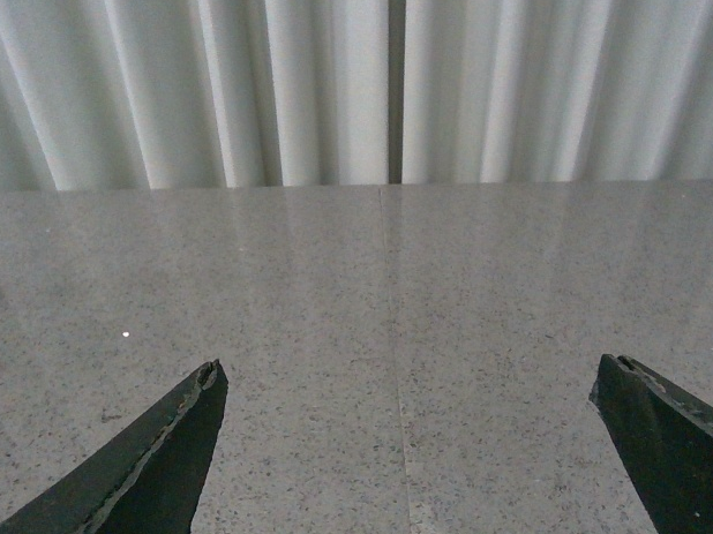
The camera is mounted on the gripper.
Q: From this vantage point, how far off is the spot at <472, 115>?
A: roughly 64 centimetres
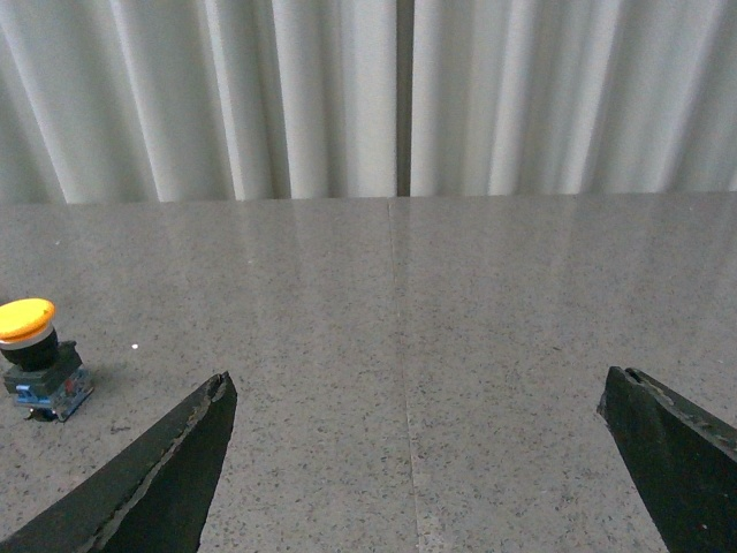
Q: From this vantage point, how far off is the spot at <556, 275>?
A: roughly 46 centimetres
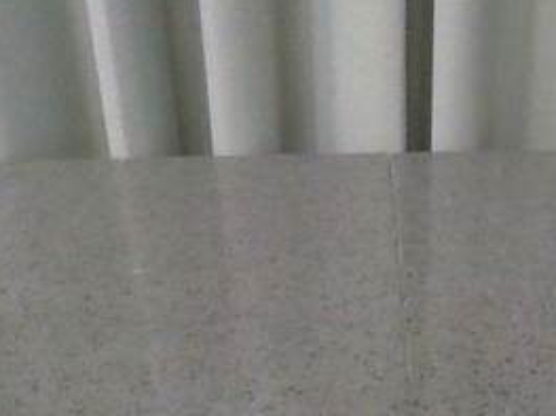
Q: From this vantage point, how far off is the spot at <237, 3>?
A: roughly 65 centimetres
